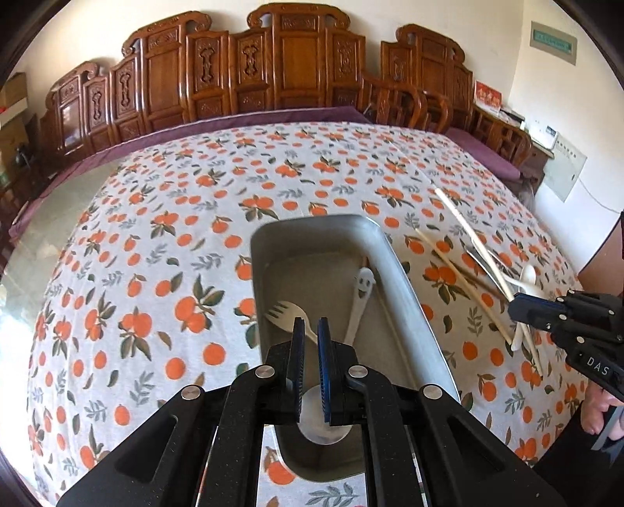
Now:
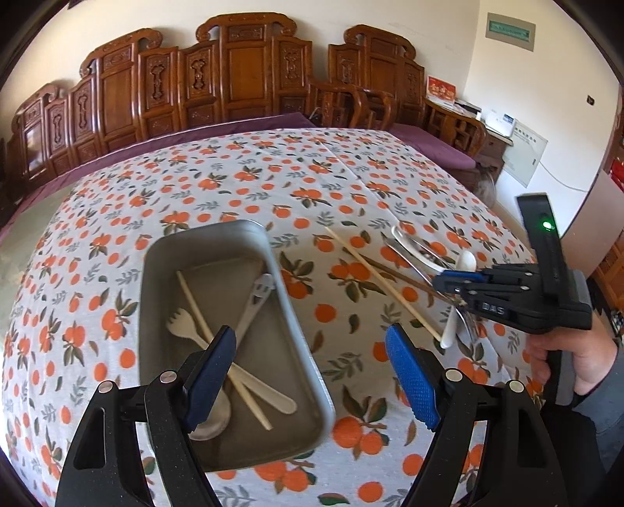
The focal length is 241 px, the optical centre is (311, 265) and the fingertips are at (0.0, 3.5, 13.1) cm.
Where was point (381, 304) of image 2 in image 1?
[467, 308]
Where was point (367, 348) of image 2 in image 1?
[459, 347]
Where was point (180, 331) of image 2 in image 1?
[288, 326]
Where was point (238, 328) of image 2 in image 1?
[350, 321]
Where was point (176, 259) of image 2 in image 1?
[277, 248]
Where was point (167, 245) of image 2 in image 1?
[273, 232]
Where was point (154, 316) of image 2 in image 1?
[261, 309]
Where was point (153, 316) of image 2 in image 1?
[261, 309]
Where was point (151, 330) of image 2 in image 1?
[261, 322]
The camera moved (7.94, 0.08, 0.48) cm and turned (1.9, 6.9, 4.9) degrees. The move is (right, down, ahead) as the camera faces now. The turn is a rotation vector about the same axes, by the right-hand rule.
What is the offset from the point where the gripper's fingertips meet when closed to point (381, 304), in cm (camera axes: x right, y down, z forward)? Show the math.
In image 1: (467, 308)
Lens distortion: too large to triangulate
Depth by eye ≈ 24.4 cm
Right of the camera ≈ 7.4 cm
Down from the camera ≈ 4.2 cm
From the fingertips = (right, down, depth) − fingertips = (7.4, 4.2, 24.4) − (0.0, 3.5, 13.1) = (7.4, 0.7, 11.3) cm
Is that point where the fingertips would close? no
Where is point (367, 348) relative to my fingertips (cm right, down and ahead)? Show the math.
In image 1: (459, 347)
Lens distortion: too large to triangulate
Depth by eye ≈ 21.1 cm
Right of the camera ≈ 5.2 cm
Down from the camera ≈ 7.7 cm
From the fingertips = (right, down, depth) − fingertips = (5.2, 7.7, 21.1) − (0.0, 3.5, 13.1) = (5.2, 4.2, 8.0) cm
Is that point where the fingertips would close? no
